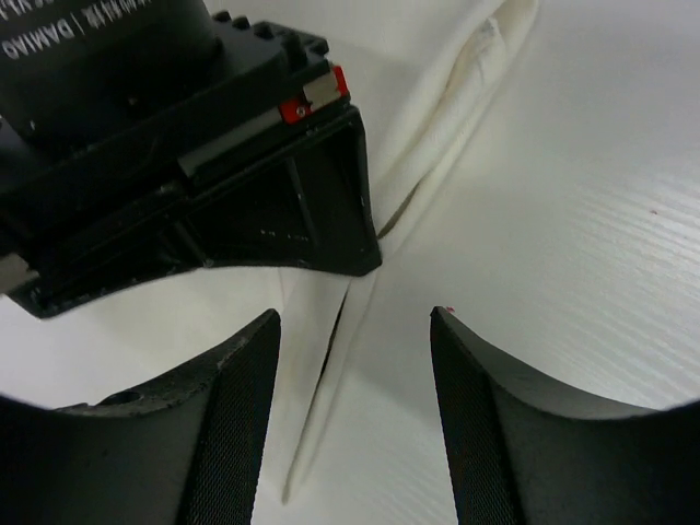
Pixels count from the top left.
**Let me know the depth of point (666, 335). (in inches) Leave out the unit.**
6.0

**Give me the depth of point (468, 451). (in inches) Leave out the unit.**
3.9

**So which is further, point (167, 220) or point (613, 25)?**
point (613, 25)

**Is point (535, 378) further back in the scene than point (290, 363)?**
no

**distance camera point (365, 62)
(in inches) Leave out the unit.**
8.0

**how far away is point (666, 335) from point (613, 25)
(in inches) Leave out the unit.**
4.6

